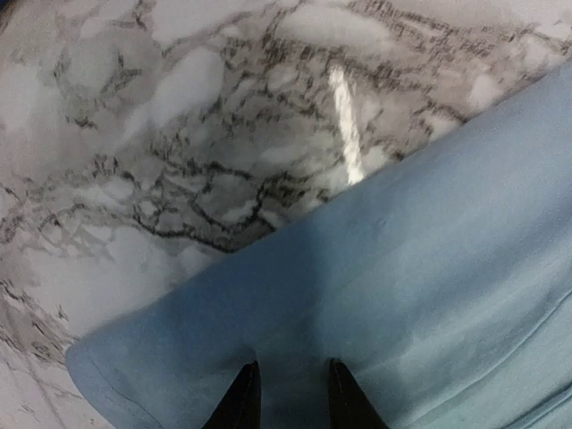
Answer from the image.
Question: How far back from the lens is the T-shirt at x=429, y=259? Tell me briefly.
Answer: In camera coordinates, the T-shirt at x=429, y=259 has a depth of 8.8 cm.

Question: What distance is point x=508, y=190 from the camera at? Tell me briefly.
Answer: Point x=508, y=190 has a depth from the camera of 8.3 cm.

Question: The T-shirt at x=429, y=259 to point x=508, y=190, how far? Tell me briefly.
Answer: A straight line from the T-shirt at x=429, y=259 to point x=508, y=190 would be 3.8 cm long.

